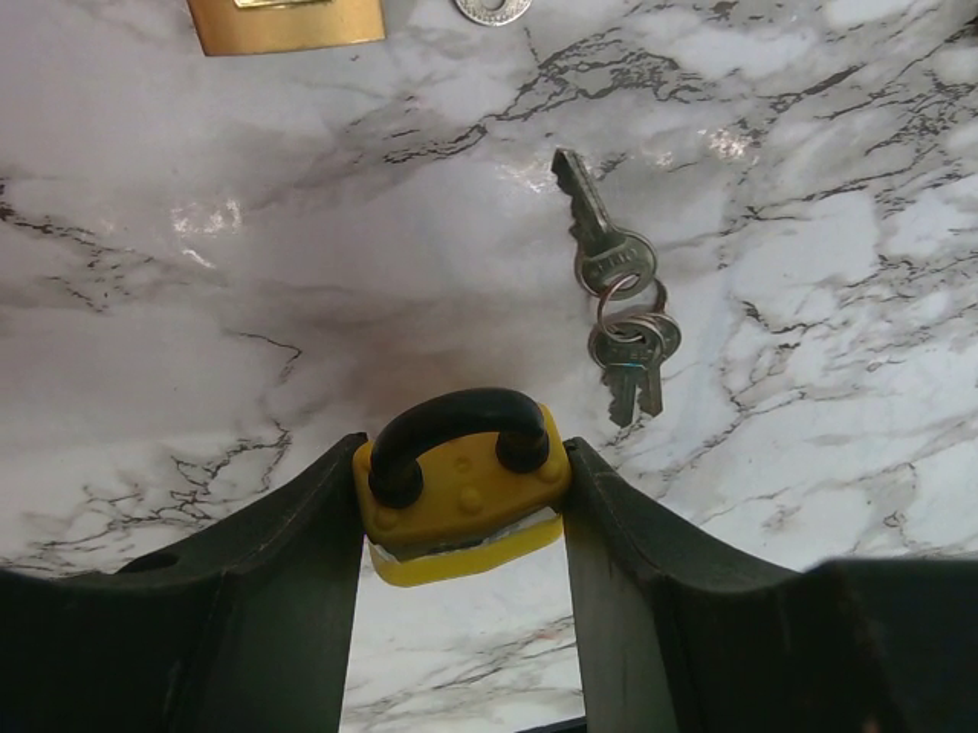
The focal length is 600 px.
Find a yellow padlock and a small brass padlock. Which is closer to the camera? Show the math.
Yellow padlock: pixel (477, 504), depth ~ 12.2 cm
Small brass padlock: pixel (233, 26), depth ~ 9.3 cm
Depths: 9.3 < 12.2
Answer: small brass padlock
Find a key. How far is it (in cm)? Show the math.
Position in the image: (630, 365)
Edge pixels: (604, 379), (660, 361)
Span in pixels = sqrt((660 - 604)**2 + (379 - 361)**2) = 59 px
Actual span ~ 1.6 cm
Distance = focal length * actual span / span in pixels = 600 * 1.6 / 59 = 16.3 cm
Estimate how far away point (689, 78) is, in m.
0.123
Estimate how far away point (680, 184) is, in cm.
13.7
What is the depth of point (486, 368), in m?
0.159
